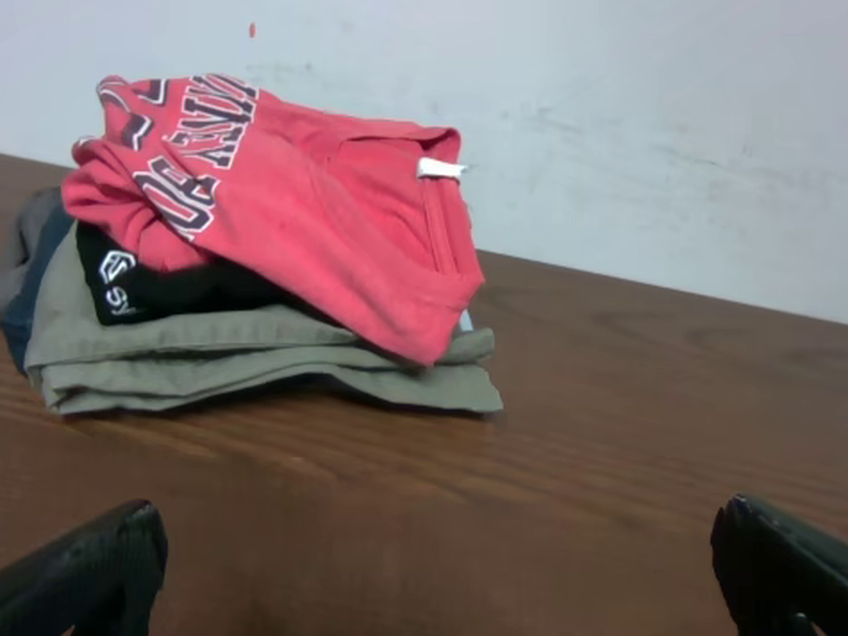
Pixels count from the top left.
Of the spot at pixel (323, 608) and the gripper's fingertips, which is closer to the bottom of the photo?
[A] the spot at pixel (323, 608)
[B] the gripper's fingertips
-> A
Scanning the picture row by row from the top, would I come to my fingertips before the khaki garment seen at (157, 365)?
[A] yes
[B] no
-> B
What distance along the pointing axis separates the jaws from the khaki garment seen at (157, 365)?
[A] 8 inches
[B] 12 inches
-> A
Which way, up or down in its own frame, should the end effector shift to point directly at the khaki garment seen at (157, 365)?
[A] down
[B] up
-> A
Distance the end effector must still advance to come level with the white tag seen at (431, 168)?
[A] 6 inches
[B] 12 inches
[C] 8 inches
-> B
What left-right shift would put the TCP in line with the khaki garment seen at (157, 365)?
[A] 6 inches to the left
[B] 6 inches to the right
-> A
